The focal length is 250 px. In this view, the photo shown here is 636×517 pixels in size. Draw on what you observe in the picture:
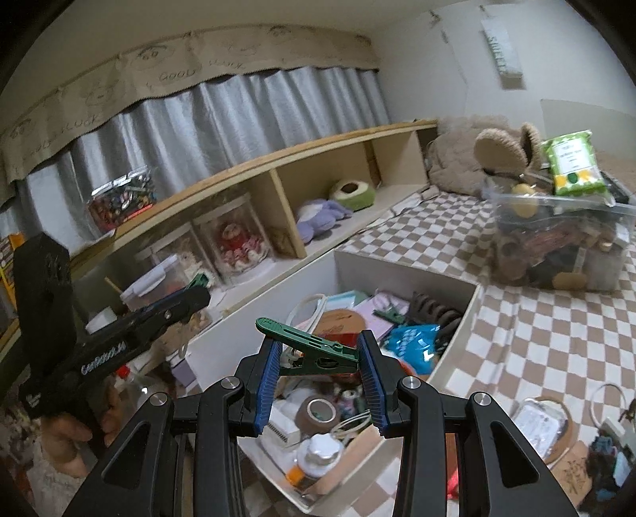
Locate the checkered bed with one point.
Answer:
(537, 318)

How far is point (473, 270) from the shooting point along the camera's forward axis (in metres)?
0.465

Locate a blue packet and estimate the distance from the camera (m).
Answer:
[413, 342], 0.271 m

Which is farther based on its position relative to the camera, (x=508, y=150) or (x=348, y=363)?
(x=508, y=150)

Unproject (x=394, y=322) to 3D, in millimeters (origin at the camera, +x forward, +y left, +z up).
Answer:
(327, -103, -68)

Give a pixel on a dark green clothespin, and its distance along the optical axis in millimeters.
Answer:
(307, 347), 109 millimeters

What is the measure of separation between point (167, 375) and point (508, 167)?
2.633 ft

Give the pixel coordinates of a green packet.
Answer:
(574, 167)

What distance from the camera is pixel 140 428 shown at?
0.050 m

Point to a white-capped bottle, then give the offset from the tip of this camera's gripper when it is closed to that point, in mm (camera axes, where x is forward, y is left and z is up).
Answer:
(318, 450), offset (50, 3, -122)

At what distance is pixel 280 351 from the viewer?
0.114 meters

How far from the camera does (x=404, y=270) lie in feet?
1.143

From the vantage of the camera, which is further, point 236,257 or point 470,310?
point 236,257

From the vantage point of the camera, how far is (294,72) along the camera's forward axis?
79.0cm

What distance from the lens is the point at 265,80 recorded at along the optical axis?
29.36 inches

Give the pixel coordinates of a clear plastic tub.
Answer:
(565, 246)

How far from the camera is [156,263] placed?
1.543ft

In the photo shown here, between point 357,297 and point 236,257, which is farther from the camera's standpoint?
point 236,257

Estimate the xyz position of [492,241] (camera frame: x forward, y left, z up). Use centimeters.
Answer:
(51.5, -44.1, 8.2)

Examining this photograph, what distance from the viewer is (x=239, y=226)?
664 millimetres

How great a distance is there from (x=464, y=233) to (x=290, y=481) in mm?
671

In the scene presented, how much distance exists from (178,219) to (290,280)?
1.236ft

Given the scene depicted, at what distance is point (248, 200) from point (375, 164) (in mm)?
752
